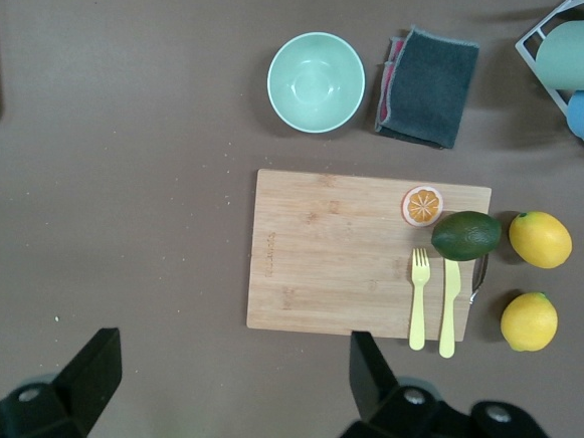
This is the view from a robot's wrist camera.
[INFO] the cutting board near (343, 251) lateral position vs fingertips: 12.7 cm to the right
[INFO] fingers to the cutting board near (343, 251) forward along the gripper's axis: 38.8 cm
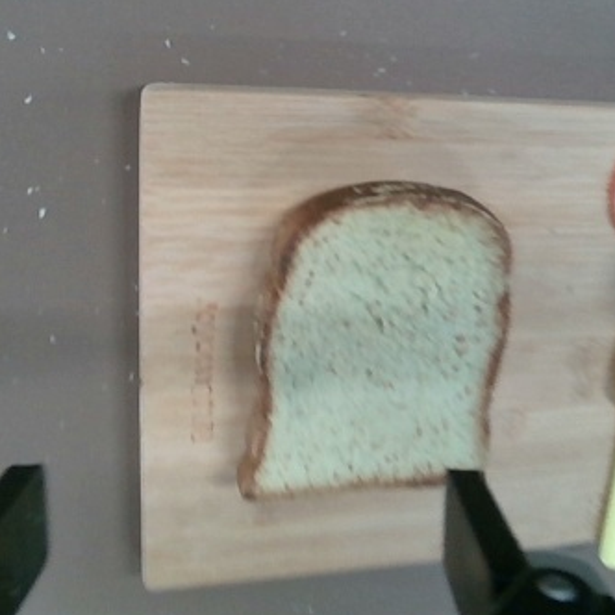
[INFO] the wooden cutting board near (480, 162) lateral position vs fingertips: 8.9 cm to the right
[INFO] fingers to the wooden cutting board near (480, 162) forward along the gripper's axis: 14.8 cm
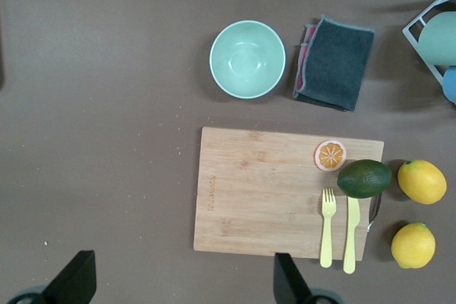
[INFO] the cutting board near (268, 192) lateral position vs fingertips: 12.7 cm to the right
[INFO] fingers to the cutting board near (268, 192) forward along the gripper's axis: 38.8 cm
